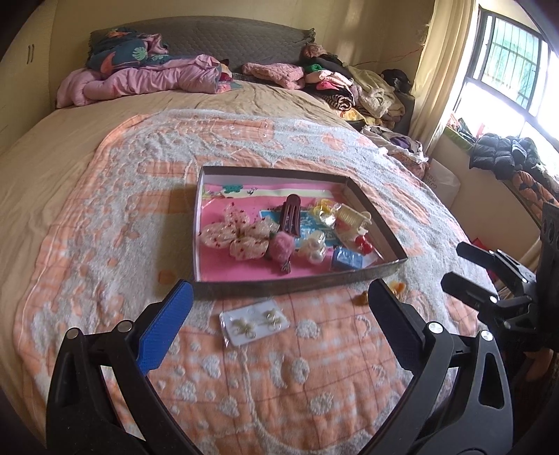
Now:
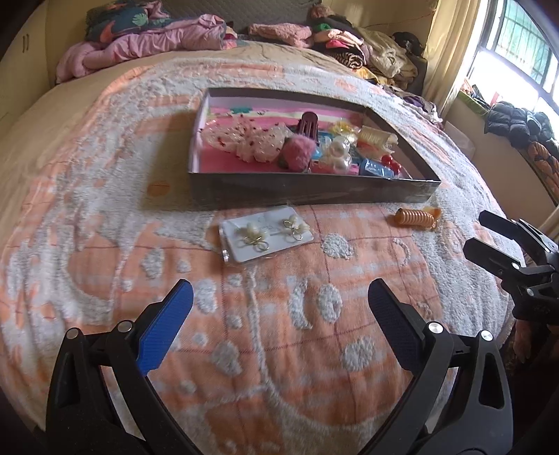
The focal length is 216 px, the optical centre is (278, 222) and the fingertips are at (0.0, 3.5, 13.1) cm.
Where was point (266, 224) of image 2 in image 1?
[254, 316]
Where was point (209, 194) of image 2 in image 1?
[210, 289]
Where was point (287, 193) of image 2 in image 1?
[270, 287]
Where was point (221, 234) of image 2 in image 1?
[221, 325]
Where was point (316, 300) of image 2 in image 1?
[290, 369]
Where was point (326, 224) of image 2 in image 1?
[300, 312]
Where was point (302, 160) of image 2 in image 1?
[283, 257]
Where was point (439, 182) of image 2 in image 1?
[406, 258]
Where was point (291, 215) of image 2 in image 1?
[273, 309]
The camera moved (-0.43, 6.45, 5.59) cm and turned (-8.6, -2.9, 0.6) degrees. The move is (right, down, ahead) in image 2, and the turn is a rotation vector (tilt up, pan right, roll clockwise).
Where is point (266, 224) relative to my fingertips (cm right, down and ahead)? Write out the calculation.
Match in image 1: (254, 316)
Lens distortion: too large to triangulate
Estimated depth ≈ 16.8 cm
Right of the camera = (x - centre x) * depth / focal length = (266 - 278) * 16.8 / 216 = -0.9 cm
Down from the camera = (y - centre y) * depth / focal length = (224 - 222) * 16.8 / 216 = 0.2 cm
Offset = (right, down, depth) - fingertips = (-0.9, 0.2, 16.8) - (0.0, 3.5, 13.1) = (-0.9, -3.3, 3.7) cm
Between the fingers? no
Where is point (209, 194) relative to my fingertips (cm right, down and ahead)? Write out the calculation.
Match in image 1: (210, 289)
Lens distortion: too large to triangulate
Estimated depth ≈ 16.7 cm
Right of the camera ≈ -5.6 cm
Down from the camera ≈ -2.3 cm
Offset = (right, down, depth) - fingertips = (-5.6, -2.3, 16.7) - (0.0, 3.5, 13.1) = (-5.6, -5.8, 3.6) cm
Between the fingers? no
